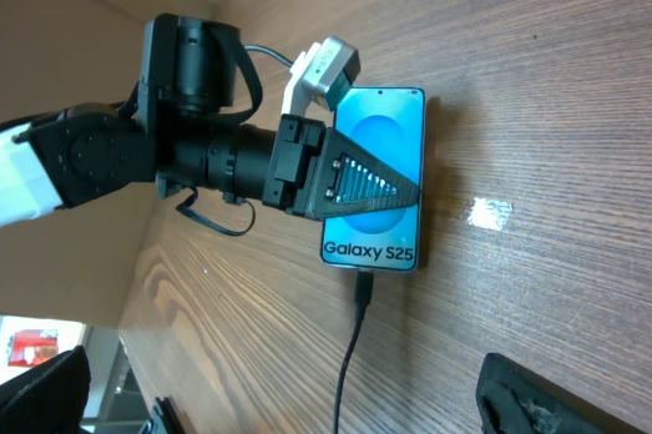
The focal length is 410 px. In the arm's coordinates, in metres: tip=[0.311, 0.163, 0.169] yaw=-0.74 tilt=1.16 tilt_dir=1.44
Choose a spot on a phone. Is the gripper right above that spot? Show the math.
Phone: pixel (369, 241)
Where the gripper would land: (581, 389)
Gap right in the picture ≈ -0.099 m
Gap up in the picture ≈ 0.101 m
Picture right, in the arm's axes = (cos(yaw), sin(yaw)) = (cos(-0.74), sin(-0.74)) = (0.738, -0.674)
Picture up, in the arm's axes = (-sin(yaw), cos(yaw)) = (0.674, 0.738)
Move = gap right × picture right + gap up × picture up = -0.099 × (0.738, -0.674) + 0.101 × (0.674, 0.738) = (-0.005, 0.141) m
New position = tip + move = (0.311, 0.163) + (-0.005, 0.141) = (0.306, 0.304) m
Length of the move = √((-0.005)² + 0.141²) = 0.141 m
Lined up (within 0.02 m)? 0.141 ≥ 0.02, so no
